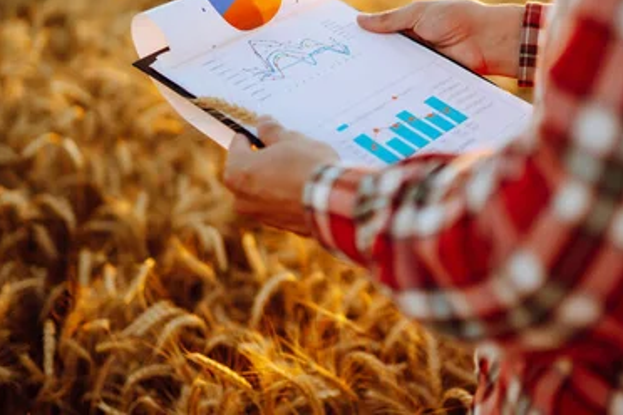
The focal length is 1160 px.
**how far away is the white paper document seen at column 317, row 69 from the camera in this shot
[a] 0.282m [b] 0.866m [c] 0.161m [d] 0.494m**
[b] 0.866m

